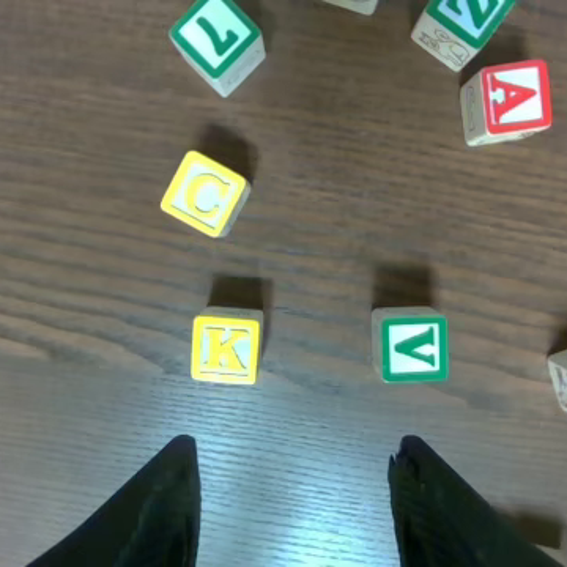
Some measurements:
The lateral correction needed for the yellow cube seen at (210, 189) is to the left.
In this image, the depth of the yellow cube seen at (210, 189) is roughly 22.7 cm.
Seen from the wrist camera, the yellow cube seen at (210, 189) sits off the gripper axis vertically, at 1.0 cm up.
